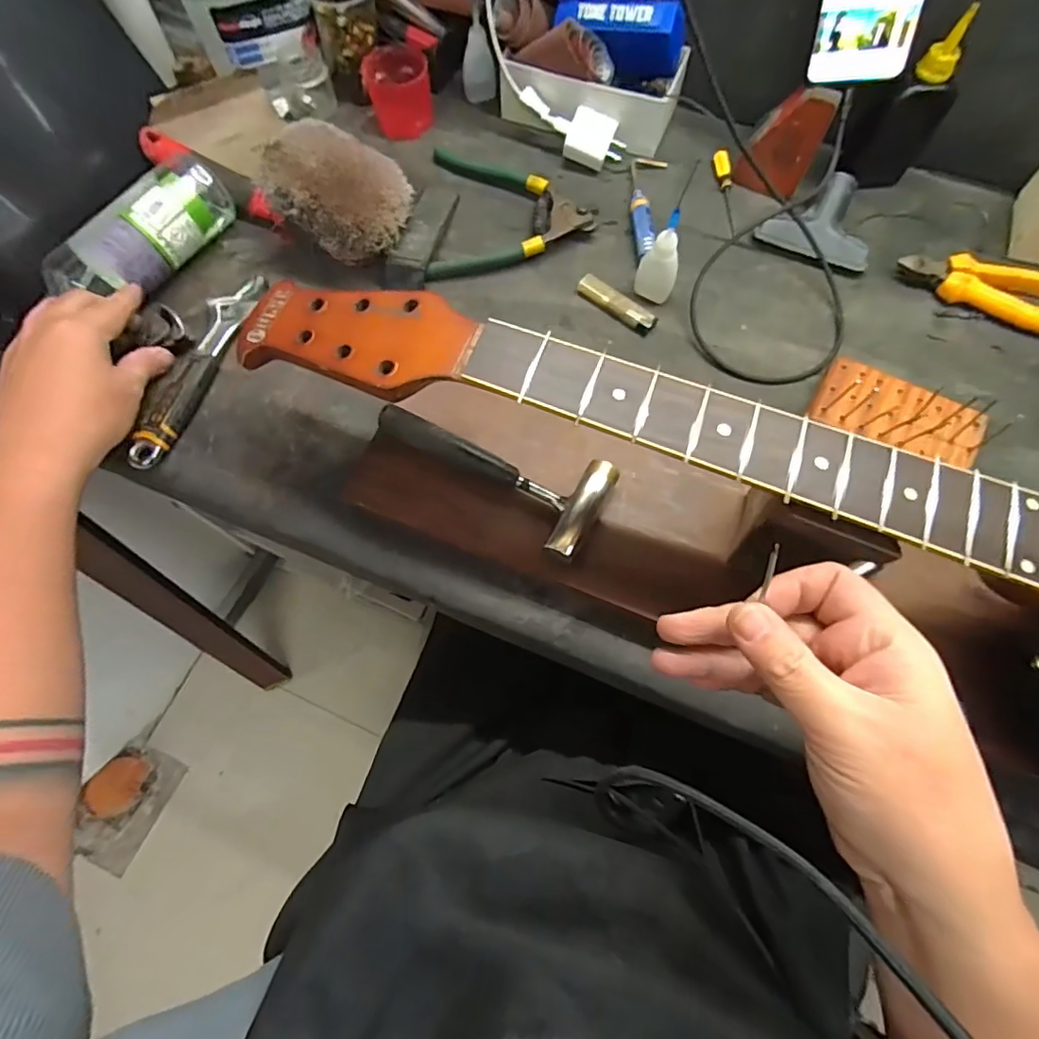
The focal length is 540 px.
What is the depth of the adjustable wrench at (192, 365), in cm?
46.7
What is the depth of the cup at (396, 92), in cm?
57.6
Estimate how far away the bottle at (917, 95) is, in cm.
48.9
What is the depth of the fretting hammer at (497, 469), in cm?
40.3
